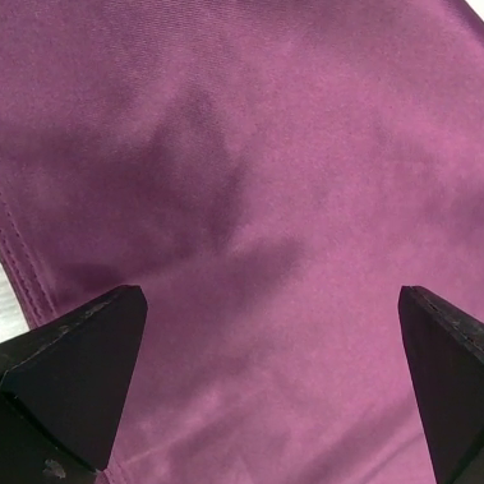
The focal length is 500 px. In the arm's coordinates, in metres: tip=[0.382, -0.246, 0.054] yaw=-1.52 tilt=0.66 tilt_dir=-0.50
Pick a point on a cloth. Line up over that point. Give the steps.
Cloth: at (298, 155)
Where the gripper would land: (234, 253)
Gap right in the picture ≈ 0.025 m
Gap up in the picture ≈ 0.034 m
Picture right, in the arm's axes = (cos(yaw), sin(yaw)) = (cos(-1.52), sin(-1.52)) = (0.051, -0.999)
Picture up, in the arm's axes = (-sin(yaw), cos(yaw)) = (0.999, 0.051)
Move = gap right * picture right + gap up * picture up = 0.025 * (0.051, -0.999) + 0.034 * (0.999, 0.051) = (0.035, -0.023) m
Target = tip + move = (0.382, -0.246) + (0.035, -0.023) = (0.417, -0.269) m
Distance to move = sqrt(0.035^2 + (-0.023)^2) = 0.042 m
Already lined up (within 0.02 m)? 0.042 >= 0.02, so no
